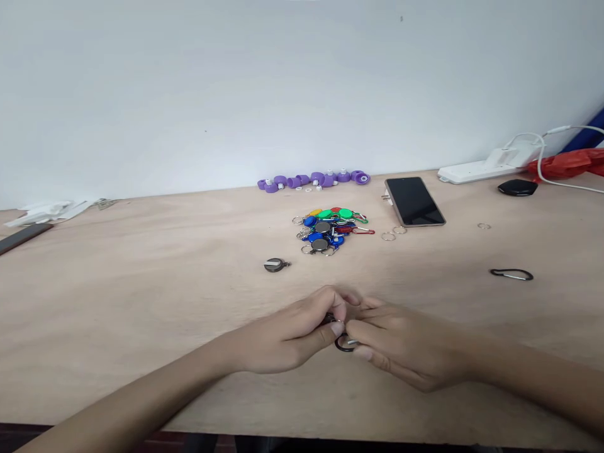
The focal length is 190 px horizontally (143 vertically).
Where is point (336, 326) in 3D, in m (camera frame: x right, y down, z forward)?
(0.035, 0.135, 0.200)

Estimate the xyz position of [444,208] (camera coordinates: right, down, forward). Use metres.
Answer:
(0.295, -0.049, 0.399)

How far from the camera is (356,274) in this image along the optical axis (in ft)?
1.01

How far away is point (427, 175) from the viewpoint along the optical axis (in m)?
0.54

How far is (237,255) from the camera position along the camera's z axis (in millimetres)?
374

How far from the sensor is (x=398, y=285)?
0.28 meters

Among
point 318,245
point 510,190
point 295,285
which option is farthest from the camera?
point 510,190

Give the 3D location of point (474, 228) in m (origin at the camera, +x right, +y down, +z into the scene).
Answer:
(0.316, 0.004, 0.354)

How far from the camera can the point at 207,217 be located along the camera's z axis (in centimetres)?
49.8

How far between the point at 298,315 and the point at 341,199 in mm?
374

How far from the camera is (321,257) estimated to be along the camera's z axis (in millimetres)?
344

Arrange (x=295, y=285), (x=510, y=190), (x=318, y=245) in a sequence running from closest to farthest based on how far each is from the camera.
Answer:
(x=295, y=285)
(x=318, y=245)
(x=510, y=190)

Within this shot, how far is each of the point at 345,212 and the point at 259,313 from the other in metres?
0.29

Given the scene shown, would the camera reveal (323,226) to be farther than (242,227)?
No

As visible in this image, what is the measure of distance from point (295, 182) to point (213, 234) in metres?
0.28

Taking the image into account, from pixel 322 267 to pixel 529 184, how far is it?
1.634 feet

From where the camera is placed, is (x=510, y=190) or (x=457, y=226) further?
(x=510, y=190)

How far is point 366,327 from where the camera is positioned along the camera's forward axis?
7.40 inches

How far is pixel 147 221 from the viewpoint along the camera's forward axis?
52.5 cm

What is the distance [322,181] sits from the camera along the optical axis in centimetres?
52.9

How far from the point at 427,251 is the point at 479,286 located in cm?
8.6

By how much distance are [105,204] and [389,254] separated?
2.939 feet
